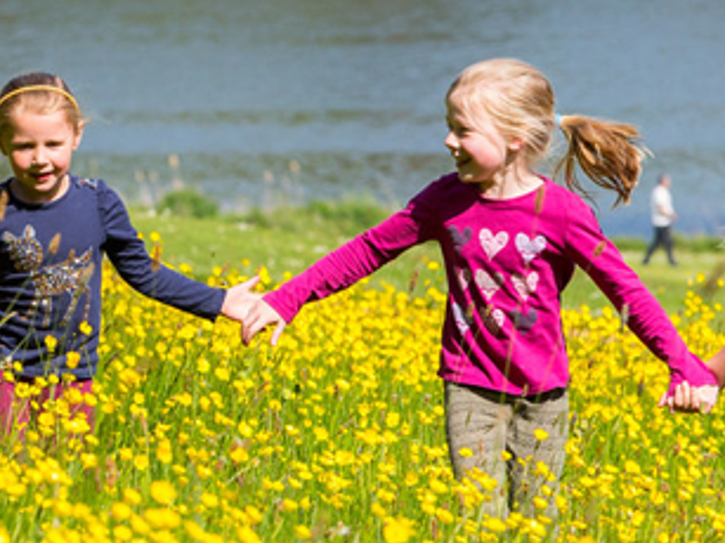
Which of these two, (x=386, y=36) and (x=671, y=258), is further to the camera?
(x=386, y=36)

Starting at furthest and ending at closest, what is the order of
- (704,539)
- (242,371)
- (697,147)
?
1. (697,147)
2. (242,371)
3. (704,539)

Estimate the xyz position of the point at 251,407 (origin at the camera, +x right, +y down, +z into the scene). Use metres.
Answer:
(-0.39, 0.47, 5.76)

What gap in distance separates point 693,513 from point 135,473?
1.77m

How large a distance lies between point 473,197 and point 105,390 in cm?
141

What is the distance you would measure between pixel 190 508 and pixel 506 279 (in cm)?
155

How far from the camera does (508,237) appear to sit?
539 cm

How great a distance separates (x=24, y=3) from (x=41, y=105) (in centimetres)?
4153

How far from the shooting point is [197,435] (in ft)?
17.7

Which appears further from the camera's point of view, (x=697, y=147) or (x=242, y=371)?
(x=697, y=147)

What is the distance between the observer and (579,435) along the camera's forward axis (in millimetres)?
6404

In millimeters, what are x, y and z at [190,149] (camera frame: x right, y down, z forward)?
(-3093, -2183, 29699)

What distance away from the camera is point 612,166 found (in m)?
5.54

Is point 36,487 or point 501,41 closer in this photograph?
point 36,487

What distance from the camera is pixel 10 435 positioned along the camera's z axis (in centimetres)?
456

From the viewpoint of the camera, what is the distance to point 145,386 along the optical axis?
5990 millimetres

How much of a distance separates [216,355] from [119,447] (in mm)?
1389

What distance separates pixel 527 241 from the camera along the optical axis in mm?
5384

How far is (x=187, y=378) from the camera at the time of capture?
6.11 meters

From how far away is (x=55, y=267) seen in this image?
5.44 m

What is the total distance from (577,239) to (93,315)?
1628 mm

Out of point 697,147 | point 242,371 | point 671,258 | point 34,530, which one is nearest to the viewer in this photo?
point 34,530

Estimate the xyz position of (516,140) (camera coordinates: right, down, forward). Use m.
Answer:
(0.49, -0.42, 5.34)
